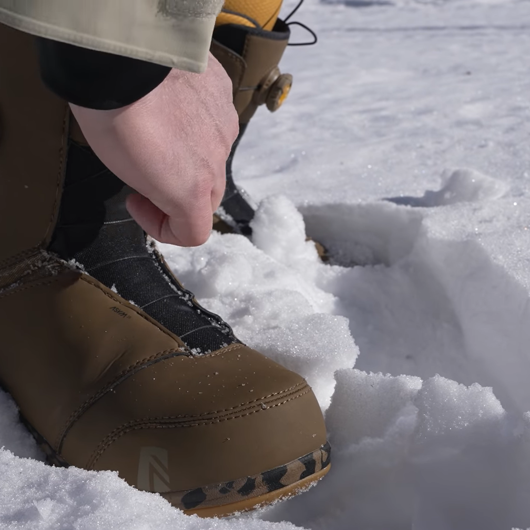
<question>Give me the depth of the rubber outsole located at (262, 498).
(A) 129.6 cm (B) 64.2 cm (C) 261.7 cm</question>
<answer>B</answer>
